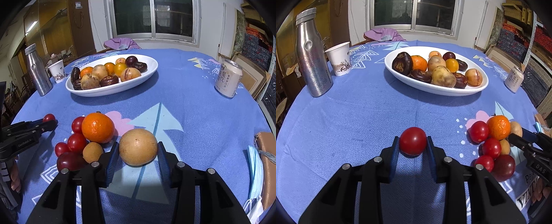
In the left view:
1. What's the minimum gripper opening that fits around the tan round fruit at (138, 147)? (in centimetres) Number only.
4.1
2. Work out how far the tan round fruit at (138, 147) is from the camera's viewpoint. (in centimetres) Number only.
10.3
